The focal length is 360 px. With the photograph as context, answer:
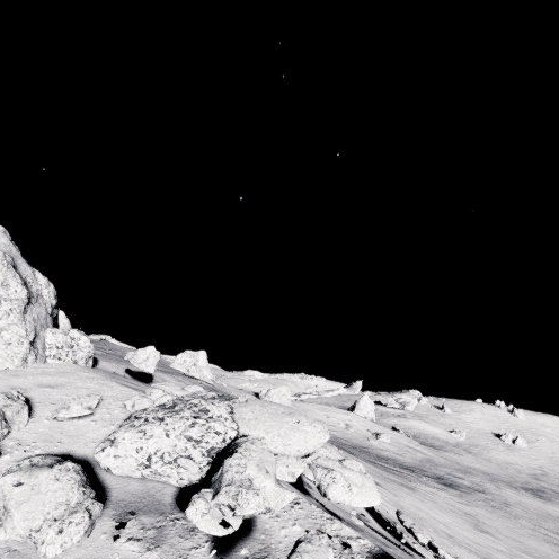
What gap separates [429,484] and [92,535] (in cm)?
2608

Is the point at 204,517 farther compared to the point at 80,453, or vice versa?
the point at 80,453

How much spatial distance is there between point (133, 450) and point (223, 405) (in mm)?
1435

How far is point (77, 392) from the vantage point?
5.53m

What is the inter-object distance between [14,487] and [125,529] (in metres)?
1.07

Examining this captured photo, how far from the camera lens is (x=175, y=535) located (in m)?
3.34

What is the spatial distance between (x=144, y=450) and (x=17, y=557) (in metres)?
1.36

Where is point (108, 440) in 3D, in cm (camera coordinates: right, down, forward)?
(-198, 190, 411)

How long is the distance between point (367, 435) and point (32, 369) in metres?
36.4

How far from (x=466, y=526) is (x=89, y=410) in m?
16.0

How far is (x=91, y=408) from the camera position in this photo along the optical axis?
5037 millimetres

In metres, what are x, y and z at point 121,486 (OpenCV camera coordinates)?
(-1.74, 2.32, 3.85)

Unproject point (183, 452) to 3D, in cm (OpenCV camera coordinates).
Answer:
(-114, 209, 415)

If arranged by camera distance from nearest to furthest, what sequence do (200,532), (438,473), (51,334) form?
(200,532) → (51,334) → (438,473)

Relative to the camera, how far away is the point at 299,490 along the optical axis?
4.81m

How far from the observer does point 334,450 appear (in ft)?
21.1

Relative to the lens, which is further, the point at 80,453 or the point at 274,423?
the point at 274,423

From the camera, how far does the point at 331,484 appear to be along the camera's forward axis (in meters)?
4.08

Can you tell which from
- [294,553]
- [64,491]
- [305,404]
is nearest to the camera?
[294,553]

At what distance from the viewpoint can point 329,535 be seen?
3.65 metres

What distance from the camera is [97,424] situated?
488 cm

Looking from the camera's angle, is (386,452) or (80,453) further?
(386,452)

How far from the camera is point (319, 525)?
12.4ft
